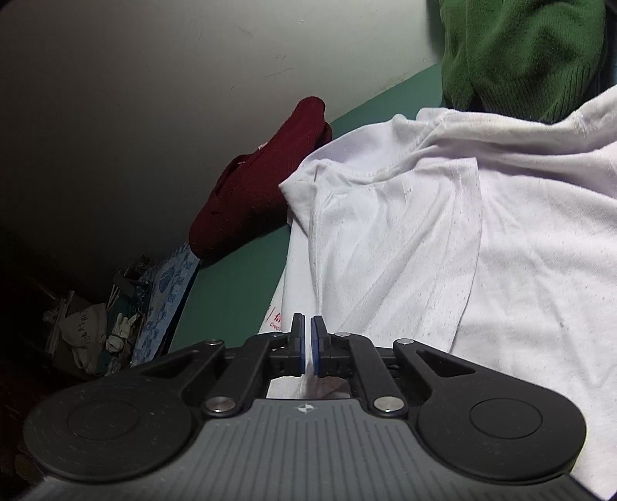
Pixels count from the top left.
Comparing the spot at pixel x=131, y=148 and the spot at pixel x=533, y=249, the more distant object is the spot at pixel x=131, y=148.
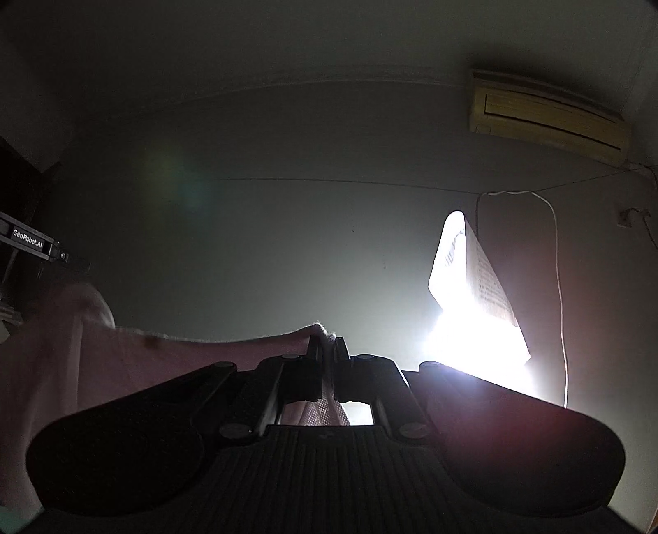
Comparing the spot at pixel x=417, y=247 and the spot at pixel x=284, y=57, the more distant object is the spot at pixel x=284, y=57.
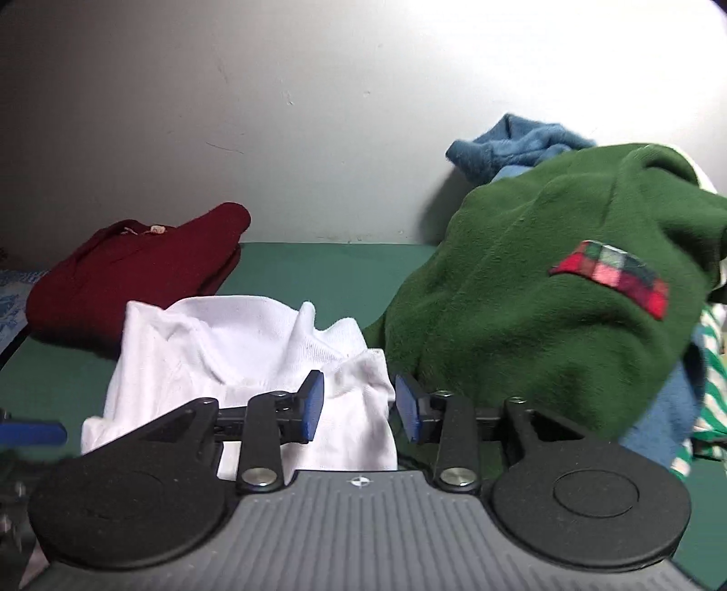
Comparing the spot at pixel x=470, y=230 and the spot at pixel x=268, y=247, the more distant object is the spot at pixel x=268, y=247.
